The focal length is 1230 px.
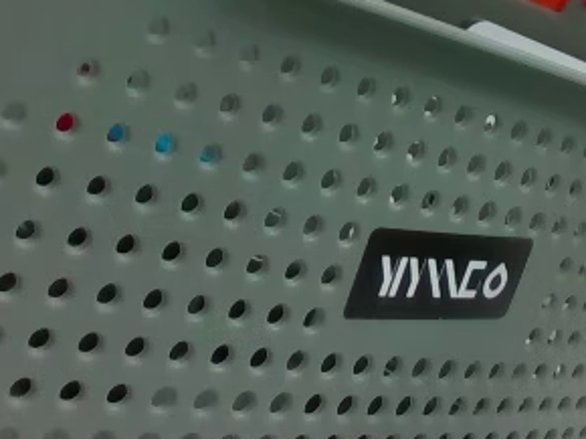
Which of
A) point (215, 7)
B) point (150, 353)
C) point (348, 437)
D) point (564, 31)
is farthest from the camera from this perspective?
point (564, 31)

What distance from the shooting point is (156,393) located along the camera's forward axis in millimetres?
248

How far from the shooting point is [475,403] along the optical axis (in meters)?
0.317

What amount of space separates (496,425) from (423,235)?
3.07 inches

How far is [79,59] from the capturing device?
0.678 feet

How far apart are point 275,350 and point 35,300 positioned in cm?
5.9

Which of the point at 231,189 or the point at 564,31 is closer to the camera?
the point at 231,189

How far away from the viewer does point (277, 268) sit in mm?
253

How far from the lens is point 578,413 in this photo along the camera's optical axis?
358 millimetres

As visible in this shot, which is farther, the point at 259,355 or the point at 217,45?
the point at 259,355

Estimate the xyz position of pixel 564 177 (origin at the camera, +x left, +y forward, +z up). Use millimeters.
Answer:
(-66, 299, 10)

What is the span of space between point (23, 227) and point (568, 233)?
151 mm

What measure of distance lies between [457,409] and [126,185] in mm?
128

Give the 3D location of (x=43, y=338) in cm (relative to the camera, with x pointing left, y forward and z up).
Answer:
(4.6, 22.9, -2.2)

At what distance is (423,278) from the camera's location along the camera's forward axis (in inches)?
11.04

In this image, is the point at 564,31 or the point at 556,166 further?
the point at 564,31

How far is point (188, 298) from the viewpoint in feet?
0.797

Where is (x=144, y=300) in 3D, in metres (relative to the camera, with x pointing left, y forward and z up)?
(0.028, 0.237, -0.015)

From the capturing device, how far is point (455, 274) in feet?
0.942

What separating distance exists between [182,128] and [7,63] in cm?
3.7

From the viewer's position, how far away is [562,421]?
13.87 inches

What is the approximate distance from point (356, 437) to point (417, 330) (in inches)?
1.14

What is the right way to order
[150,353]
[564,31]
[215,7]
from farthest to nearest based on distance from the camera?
1. [564,31]
2. [150,353]
3. [215,7]
